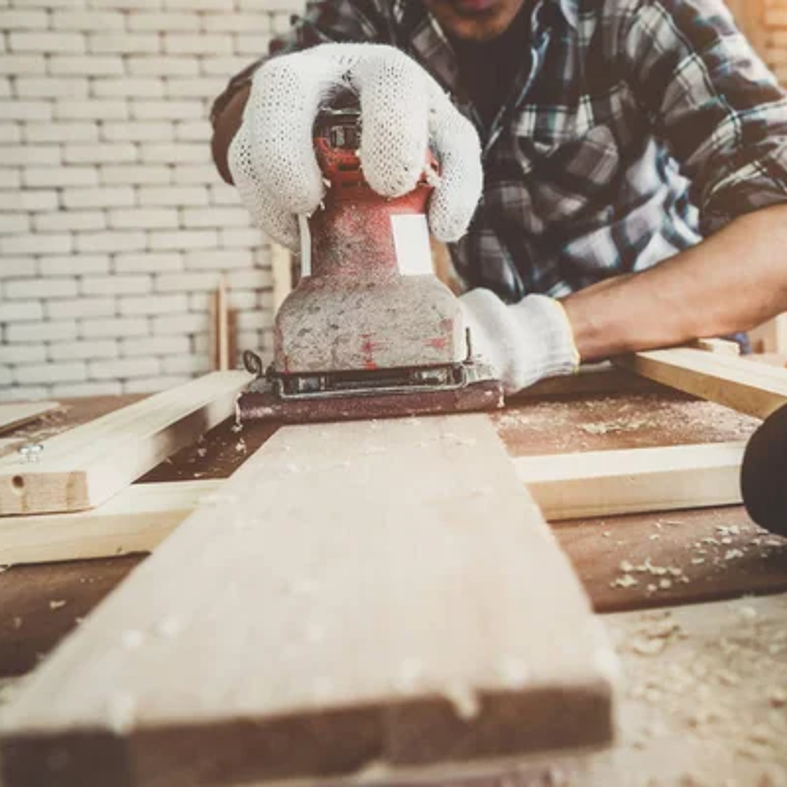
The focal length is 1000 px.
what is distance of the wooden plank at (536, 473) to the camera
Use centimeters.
40.9 centimeters
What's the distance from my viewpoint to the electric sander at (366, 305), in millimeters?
485 millimeters
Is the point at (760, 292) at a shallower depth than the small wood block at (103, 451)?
no
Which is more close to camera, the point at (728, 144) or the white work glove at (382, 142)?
the white work glove at (382, 142)
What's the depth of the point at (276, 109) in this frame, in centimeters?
49.2 centimeters
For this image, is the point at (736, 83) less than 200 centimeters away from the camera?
yes
